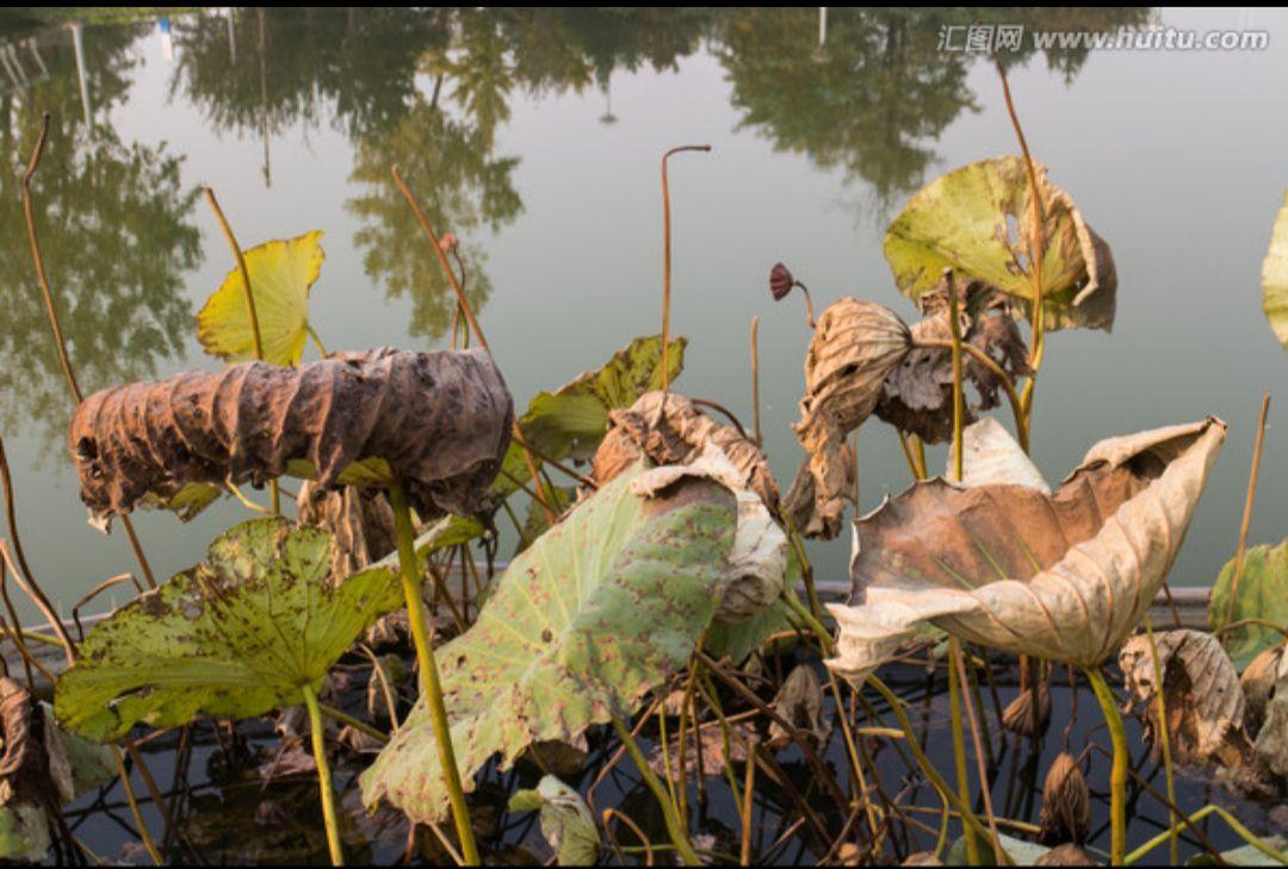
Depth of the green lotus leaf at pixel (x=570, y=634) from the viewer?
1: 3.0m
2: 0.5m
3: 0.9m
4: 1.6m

4

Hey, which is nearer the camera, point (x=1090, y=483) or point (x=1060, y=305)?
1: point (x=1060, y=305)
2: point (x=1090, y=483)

2

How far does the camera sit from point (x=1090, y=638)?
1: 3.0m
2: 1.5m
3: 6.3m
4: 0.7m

2

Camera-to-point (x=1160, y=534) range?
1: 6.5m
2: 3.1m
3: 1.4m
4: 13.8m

3

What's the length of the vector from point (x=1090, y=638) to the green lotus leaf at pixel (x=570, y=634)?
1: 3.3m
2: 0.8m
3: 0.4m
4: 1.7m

3

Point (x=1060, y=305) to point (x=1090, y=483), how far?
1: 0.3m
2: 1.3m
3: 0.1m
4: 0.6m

4

